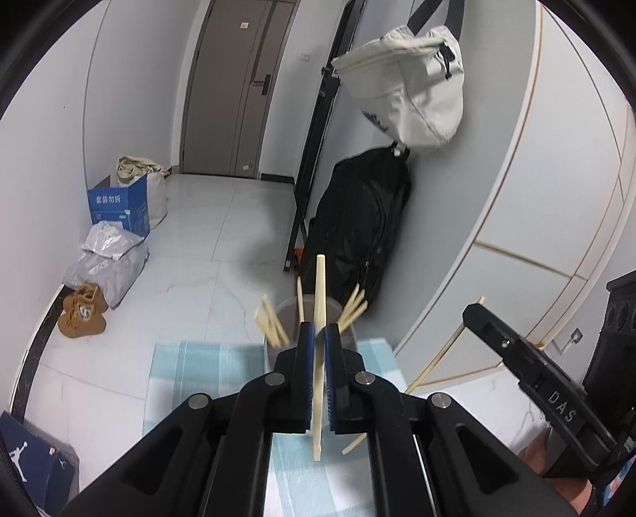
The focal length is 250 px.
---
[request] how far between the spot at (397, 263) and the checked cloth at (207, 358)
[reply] 44.4 cm.
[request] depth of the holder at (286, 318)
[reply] 27.7 cm.
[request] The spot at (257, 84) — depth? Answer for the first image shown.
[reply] 171.3 cm.
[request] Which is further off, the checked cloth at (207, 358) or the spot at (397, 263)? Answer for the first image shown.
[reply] The spot at (397, 263).
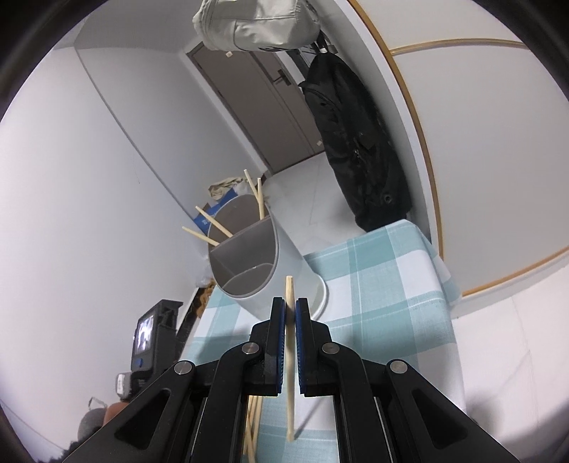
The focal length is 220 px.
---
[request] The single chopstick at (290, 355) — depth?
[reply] 11.6 cm.
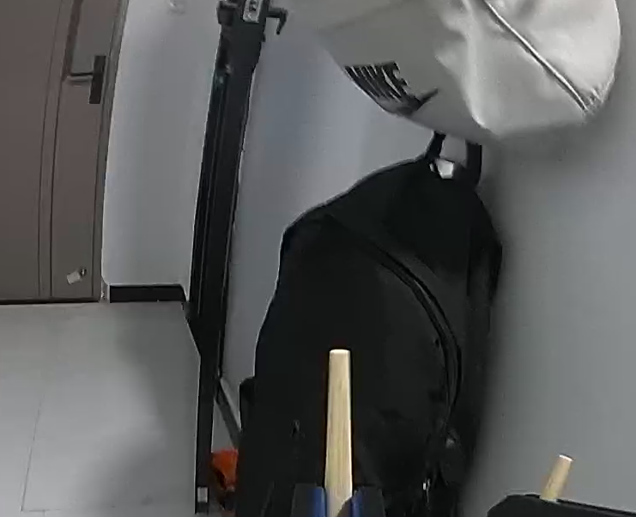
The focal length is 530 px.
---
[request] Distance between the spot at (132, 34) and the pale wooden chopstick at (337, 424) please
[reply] 229.7 cm.
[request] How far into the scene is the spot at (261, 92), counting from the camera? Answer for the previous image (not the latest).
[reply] 197.1 cm.
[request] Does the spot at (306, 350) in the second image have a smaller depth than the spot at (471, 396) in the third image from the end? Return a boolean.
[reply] True
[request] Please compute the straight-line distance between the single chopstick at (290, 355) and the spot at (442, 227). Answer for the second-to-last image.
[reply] 35.0 cm.
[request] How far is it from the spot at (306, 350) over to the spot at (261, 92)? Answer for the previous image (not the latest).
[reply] 259.7 cm.
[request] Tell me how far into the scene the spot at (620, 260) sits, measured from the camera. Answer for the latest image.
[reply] 31.7 cm.
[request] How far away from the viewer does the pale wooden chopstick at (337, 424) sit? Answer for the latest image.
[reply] 13.0 cm.
